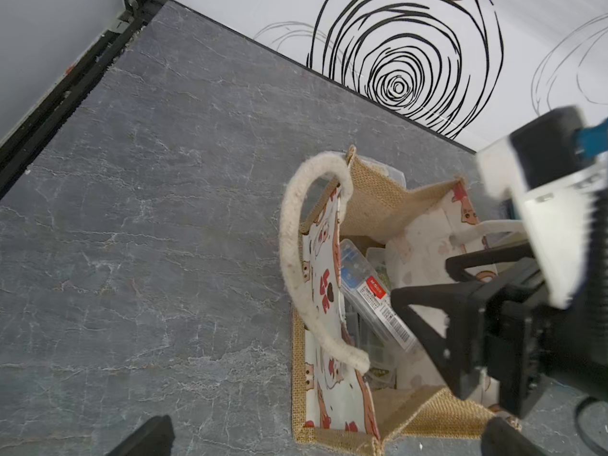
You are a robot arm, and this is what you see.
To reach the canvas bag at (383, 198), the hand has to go right.
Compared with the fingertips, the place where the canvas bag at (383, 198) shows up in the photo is higher.
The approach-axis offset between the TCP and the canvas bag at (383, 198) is 0.224 meters.
